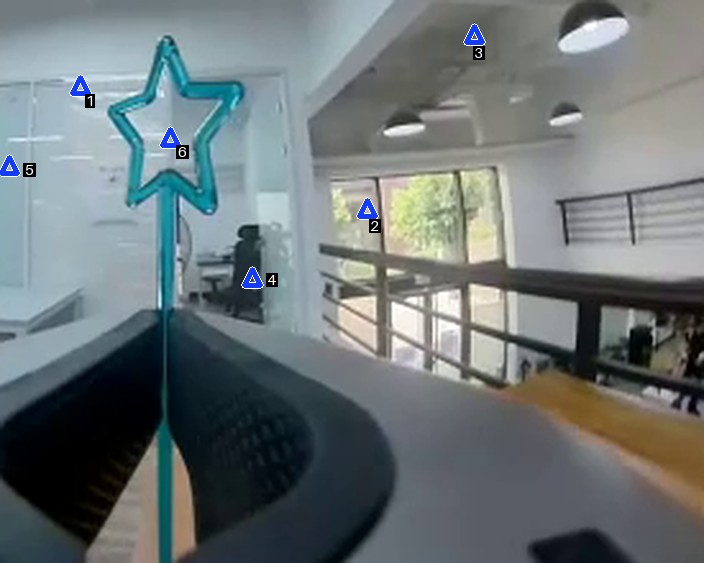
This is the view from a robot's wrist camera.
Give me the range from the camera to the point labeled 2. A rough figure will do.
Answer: 20 ft
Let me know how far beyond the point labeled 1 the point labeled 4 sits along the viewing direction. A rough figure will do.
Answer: 5 ft
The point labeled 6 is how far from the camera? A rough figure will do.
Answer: 8 ft
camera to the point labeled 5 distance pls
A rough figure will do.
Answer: 6 ft
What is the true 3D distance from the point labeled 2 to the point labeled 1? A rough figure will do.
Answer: 15 ft
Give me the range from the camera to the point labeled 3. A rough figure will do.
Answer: 15 ft
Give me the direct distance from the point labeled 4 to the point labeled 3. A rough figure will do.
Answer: 14 ft
